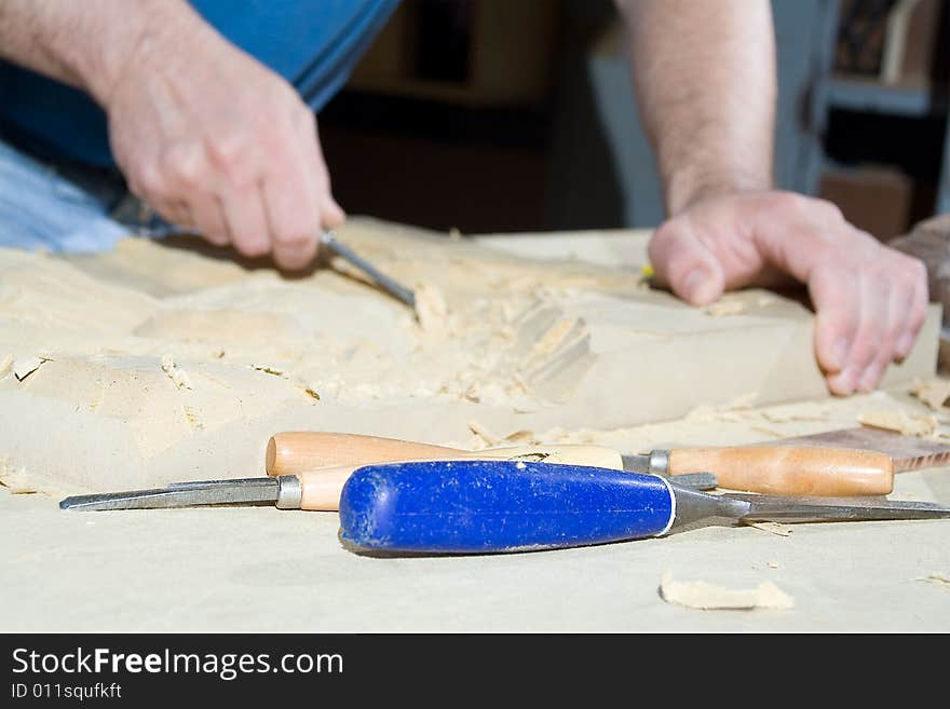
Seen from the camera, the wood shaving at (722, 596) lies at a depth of sixty centimetres.
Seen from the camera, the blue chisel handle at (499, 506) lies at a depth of sixty-one centimetres.
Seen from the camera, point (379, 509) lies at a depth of fifty-nine centimetres.
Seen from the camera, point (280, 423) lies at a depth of seventy centimetres.
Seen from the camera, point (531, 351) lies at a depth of eighty-one centimetres.
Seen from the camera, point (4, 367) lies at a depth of seventy-one centimetres.
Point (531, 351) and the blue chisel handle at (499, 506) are twenty-one centimetres apart.
